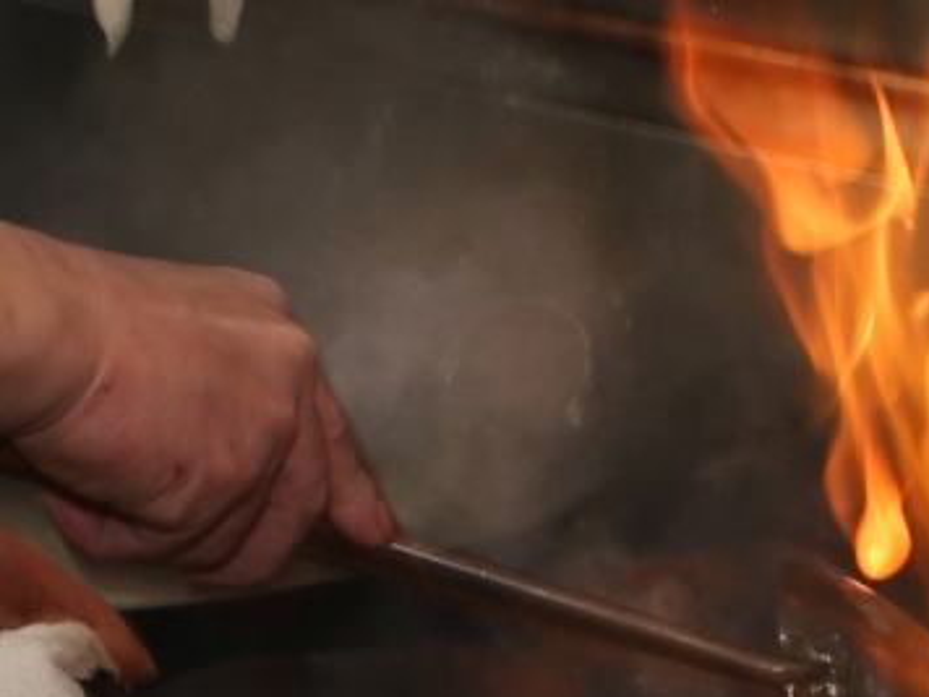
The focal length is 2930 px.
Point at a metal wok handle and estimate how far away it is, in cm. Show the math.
Pixel: (557, 609)
Edge pixels: (317, 536), (812, 677)
Apparent size = sqrt((812 - 317)^2 + (677 - 536)^2) = 515 px
True size: about 20.1 cm
Distance from the camera = focal length * true size / apparent size = 2930 * 20.1 / 515 = 114.4 cm
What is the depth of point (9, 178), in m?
1.444
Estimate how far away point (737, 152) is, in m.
1.372
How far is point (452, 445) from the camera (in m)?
1.468
